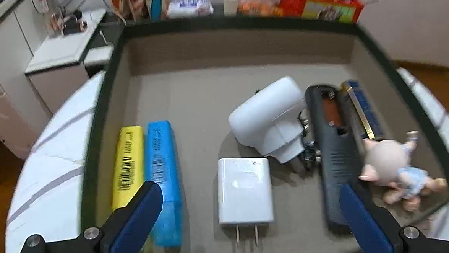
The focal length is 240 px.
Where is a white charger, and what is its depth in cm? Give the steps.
Pixel: (245, 190)
Edge pixels: (218, 200), (272, 200)
Span in the image = 272 − 218 = 54 px
Real span ≈ 3.7 cm
Depth = focal length × real span ÷ span in the image = 240 × 3.7 ÷ 54 = 16.4 cm
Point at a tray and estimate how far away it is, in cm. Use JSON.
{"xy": [109, 111], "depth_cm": 16.6}
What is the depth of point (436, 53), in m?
1.525
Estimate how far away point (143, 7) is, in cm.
82.1
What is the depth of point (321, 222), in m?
0.164
